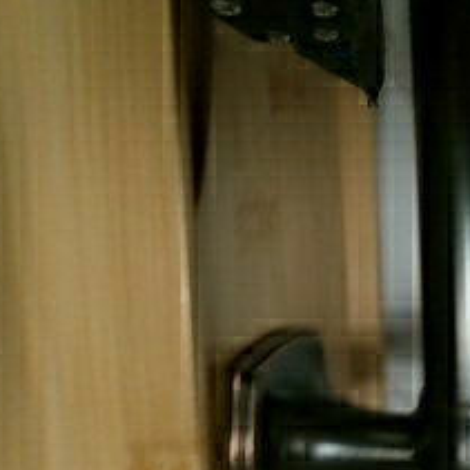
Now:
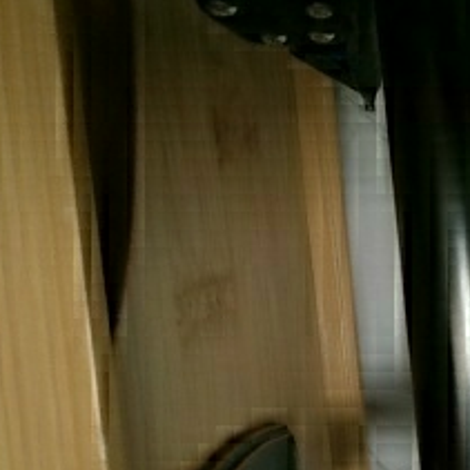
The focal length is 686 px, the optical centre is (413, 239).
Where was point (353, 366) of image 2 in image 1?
[374, 298]
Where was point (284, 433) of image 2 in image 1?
[313, 335]
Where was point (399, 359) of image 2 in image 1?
[415, 307]
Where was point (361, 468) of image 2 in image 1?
[379, 391]
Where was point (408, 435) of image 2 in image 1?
[421, 367]
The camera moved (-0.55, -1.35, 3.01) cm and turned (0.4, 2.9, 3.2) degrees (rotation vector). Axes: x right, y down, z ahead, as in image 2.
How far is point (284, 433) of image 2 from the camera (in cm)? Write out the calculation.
In image 1: (313, 335)
Lens distortion: small
Without the rotation = (313, 335) rotated by (-0.4, -2.9, -3.2) degrees = (283, 347)
Shift in y = 347 - 433 = -86 px
Pixels from centre = 347 - 239 = 108 px
Depth = (focal length * move down - pixels from centre * move ahead) / shift = (686 * (-1.35) - 108 * 3.01) / (-86) = (-926.1 - 325.08) / (-86) = -1251.18 / (-86) = 14.5 cm
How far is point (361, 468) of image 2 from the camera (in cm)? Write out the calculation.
In image 1: (379, 391)
Lens distortion: small
Without the rotation = (379, 391) rotated by (-0.4, -2.9, -3.2) degrees = (353, 399)
Shift in y = 399 - 468 = -69 px
Pixels from centre = 399 - 239 = 160 px
Depth = (focal length * move down - pixels from centre * move ahead) / shift = (686 * (-1.35) - 160 * 3.01) / (-69) = (-926.1 - 481.6) / (-69) = -1407.7 / (-69) = 20.4 cm
